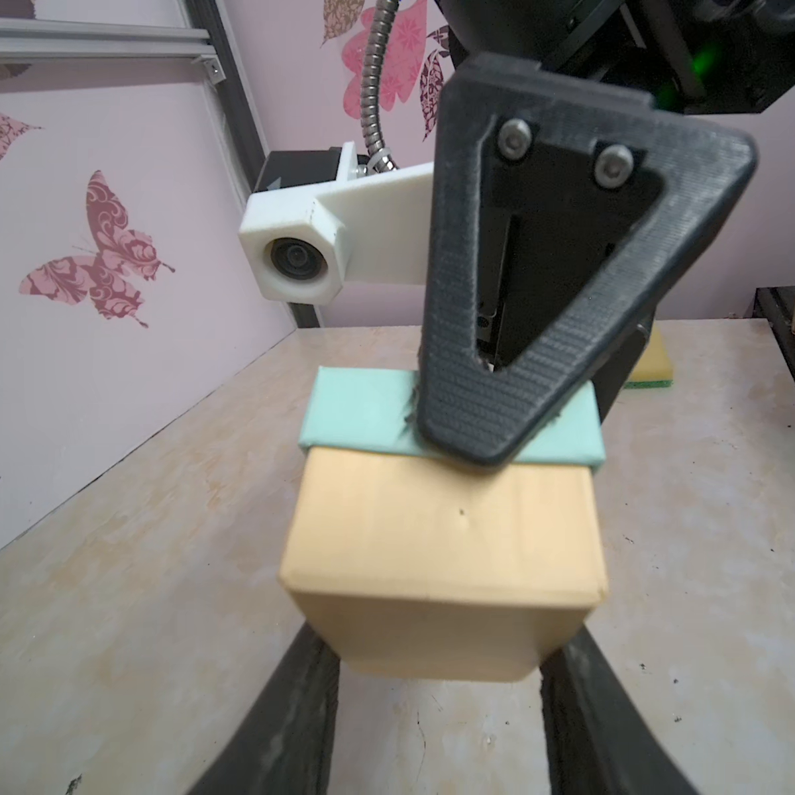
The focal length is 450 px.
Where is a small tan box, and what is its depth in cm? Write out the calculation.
Pixel: (442, 567)
Edges: (284, 556), (606, 580)
Size in the image = sqrt((606 - 284)^2 + (580 - 556)^2) = 323 px
Actual size: about 4.7 cm
Depth = focal length * actual size / size in the image = 450 * 4.7 / 323 = 6.5 cm
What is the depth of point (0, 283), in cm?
48.0
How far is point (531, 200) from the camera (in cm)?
9.5
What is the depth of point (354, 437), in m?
0.08
